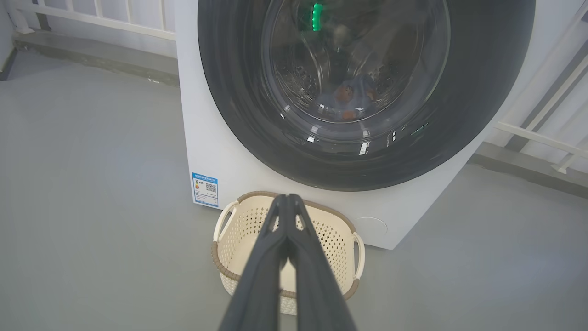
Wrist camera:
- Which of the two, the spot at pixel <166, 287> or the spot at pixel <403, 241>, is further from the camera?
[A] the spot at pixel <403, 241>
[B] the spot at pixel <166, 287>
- A
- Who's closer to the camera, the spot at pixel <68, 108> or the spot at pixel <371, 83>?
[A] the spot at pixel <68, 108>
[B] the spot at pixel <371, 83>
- B
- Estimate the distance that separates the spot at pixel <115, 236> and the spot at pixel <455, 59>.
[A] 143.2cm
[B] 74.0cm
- B
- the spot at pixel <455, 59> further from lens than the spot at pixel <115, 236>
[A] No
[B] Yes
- A
